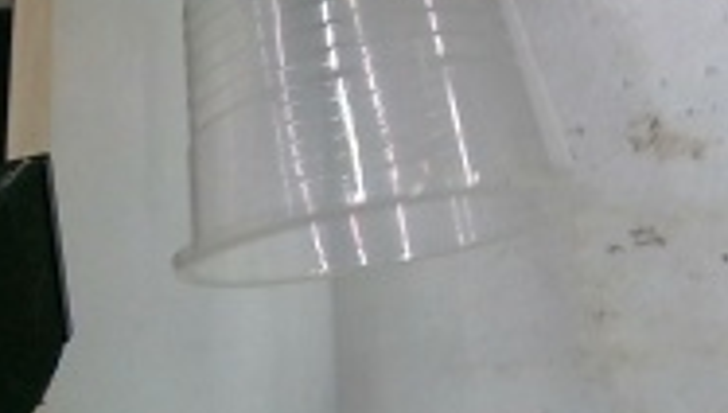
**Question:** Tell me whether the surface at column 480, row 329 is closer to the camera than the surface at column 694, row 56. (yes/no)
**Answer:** Yes

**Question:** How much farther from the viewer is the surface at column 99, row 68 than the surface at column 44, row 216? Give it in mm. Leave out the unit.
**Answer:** 157

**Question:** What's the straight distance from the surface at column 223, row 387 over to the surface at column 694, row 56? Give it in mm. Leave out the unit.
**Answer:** 168

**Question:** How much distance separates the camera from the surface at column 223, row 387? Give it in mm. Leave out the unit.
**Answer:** 216

